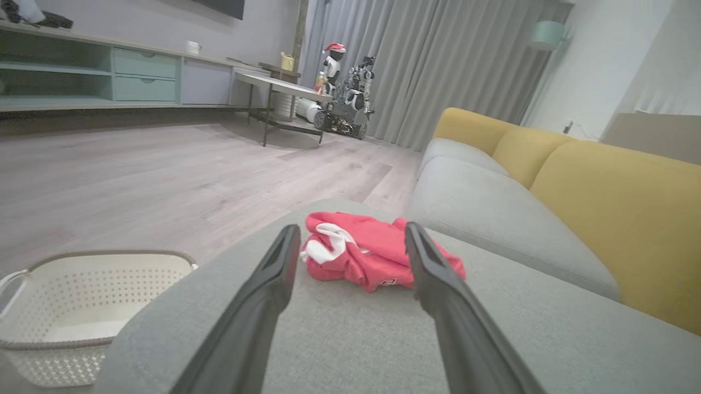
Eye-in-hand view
Identify whichever of the spot at pixel (178,21) and the yellow backrest at (602,208) lies farther from the camera.
the spot at pixel (178,21)
What is the distance between the camera and the spot at pixel (161,299) in metres?
~0.28 m
What depth would a depth sensor at the camera report for the spot at pixel (639,214) in metres?
~0.73 m
Give me the range from the camera to the spot at pixel (322,67). (Unit: metres)
~3.57 m
Depth to the spot at pixel (380,87), please. (Unit: metres)
~3.62 m
Estimate depth: the spot at pixel (426,118). (Unit: metres)
~3.58 m
Could you tell me how far apart the yellow backrest at (602,208) and the spot at pixel (380,87) really are in metres?
~3.22 m
